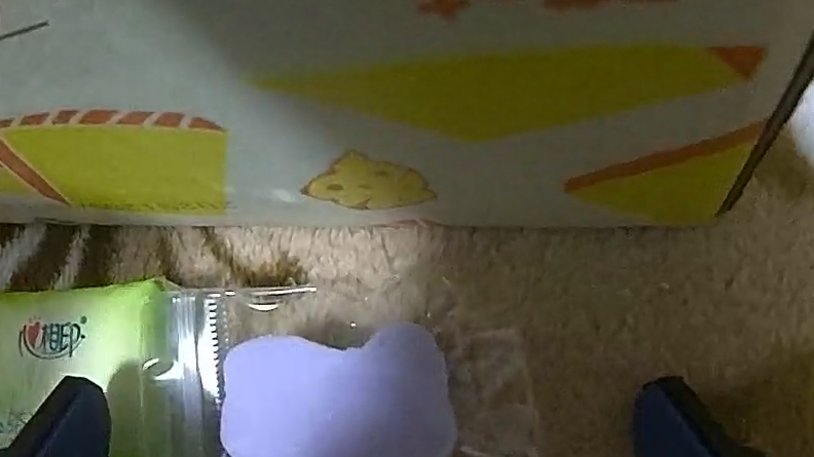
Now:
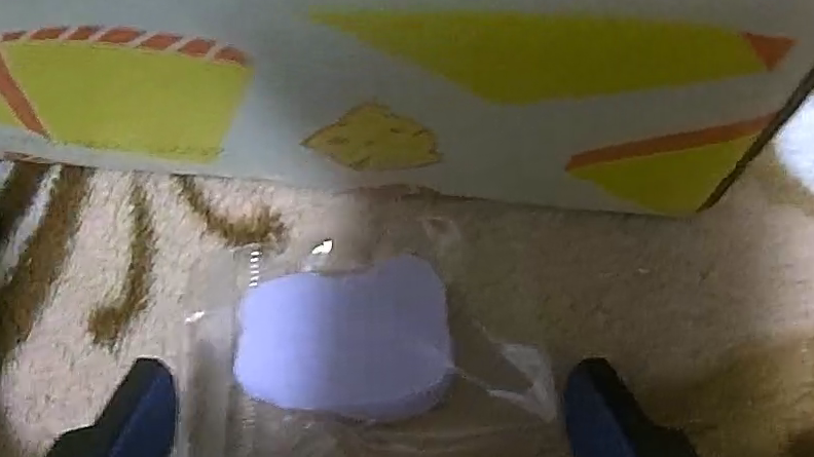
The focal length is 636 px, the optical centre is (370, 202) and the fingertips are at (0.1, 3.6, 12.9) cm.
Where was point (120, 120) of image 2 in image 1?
[127, 185]
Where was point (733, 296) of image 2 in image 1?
[760, 302]
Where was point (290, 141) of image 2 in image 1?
[289, 191]
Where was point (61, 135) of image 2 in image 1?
[78, 200]
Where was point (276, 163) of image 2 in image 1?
[285, 210]
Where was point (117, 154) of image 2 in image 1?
[135, 213]
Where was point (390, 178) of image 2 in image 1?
[395, 215]
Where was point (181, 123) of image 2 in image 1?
[182, 184]
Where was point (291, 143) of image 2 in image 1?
[291, 192]
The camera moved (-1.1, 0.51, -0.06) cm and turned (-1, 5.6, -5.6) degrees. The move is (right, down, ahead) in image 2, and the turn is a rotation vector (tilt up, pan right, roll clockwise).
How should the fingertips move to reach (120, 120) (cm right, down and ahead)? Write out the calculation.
In image 1: (127, 185)
Lens distortion: small
With the camera's turn undone = (127, 185) rotated by (1, -5.6, 5.6) degrees = (56, 145)
Parallax in x = 56 − 120 = -64 px
Pixels from centre = 56 − 370 = -314 px
Depth = (focal length × move right − pixels from centre × move ahead) / parallax = (636 × (-1.1) − (-314) × (-0.06)) / (-64) = (-699.6 − 18.84) / (-64) = -718.44 / (-64) = 11.2 cm
Right of the camera ≈ -4.7 cm
Down from the camera ≈ -1.5 cm
From the fingertips = (right, down, depth) − fingertips = (-4.7, -1.5, 11.2) − (0.1, 3.6, 12.9) = (-4.8, -5.1, -1.7) cm
Is that point where the fingertips would close? no
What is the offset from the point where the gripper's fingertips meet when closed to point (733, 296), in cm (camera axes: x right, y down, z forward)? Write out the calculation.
In image 1: (760, 302)
Lens distortion: large, but it has little effect on this depth
With the camera's turn undone = (760, 302) rotated by (1, -5.6, 5.6) degrees = (668, 318)
Parallax in x = 668 − 733 = -65 px
Pixels from centre = 668 − 370 = 298 px
Depth = (focal length × move right − pixels from centre × move ahead) / parallax = (636 × (-1.1) − 298 × (-0.06)) / (-65) = (-699.6 − (-17.88)) / (-65) = -681.72 / (-65) = 10.5 cm
Right of the camera ≈ 6.8 cm
Down from the camera ≈ 1.8 cm
From the fingertips = (right, down, depth) − fingertips = (6.8, 1.8, 10.5) − (0.1, 3.6, 12.9) = (6.7, -1.8, -2.4) cm
Is that point where the fingertips would close? no
